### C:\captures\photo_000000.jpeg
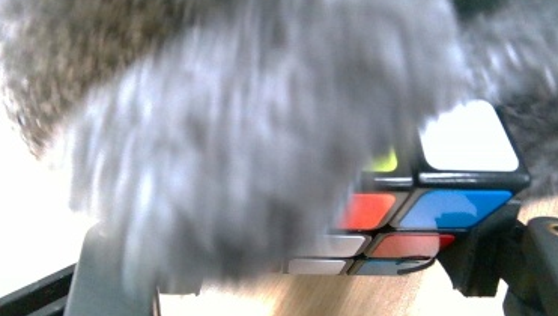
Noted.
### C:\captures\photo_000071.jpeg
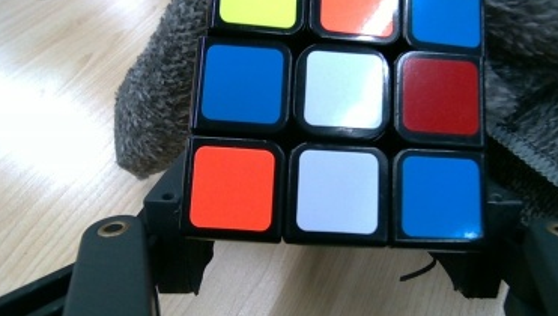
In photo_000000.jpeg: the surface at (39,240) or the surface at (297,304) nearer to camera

The surface at (297,304).

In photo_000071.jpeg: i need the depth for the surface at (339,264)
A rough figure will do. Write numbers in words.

Fifteen centimetres.

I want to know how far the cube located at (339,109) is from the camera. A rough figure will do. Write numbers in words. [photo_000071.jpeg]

Seven centimetres.

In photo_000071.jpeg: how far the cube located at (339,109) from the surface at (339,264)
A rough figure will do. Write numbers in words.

Ten centimetres.

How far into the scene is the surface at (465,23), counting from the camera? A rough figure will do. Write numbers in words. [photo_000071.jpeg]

Seven centimetres.

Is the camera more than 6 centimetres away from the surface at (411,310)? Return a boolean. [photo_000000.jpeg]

True

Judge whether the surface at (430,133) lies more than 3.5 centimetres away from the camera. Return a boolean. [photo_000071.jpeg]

True

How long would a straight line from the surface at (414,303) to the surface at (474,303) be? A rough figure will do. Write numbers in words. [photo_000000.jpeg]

Two centimetres.

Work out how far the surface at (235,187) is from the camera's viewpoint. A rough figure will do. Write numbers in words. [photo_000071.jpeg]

Six centimetres.

